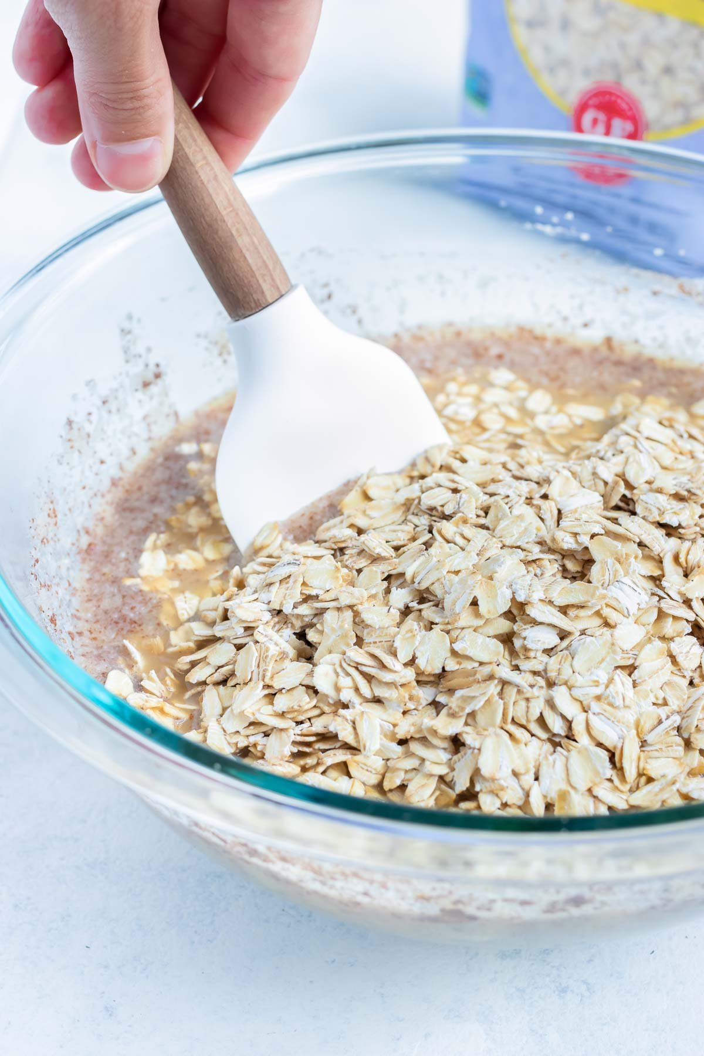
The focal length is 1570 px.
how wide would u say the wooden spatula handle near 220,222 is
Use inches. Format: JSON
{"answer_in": 0.7}

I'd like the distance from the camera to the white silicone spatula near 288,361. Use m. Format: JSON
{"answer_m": 0.394}

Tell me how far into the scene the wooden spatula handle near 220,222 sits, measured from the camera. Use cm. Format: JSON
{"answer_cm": 37.9}

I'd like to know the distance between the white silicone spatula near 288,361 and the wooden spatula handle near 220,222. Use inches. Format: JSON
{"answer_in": 1.5}

